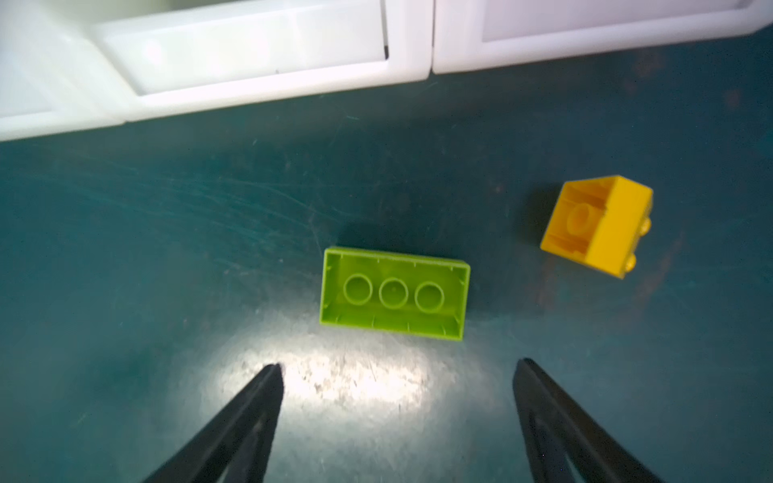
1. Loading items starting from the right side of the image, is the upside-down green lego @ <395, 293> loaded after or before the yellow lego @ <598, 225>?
After
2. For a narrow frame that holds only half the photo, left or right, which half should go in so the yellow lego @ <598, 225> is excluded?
Left
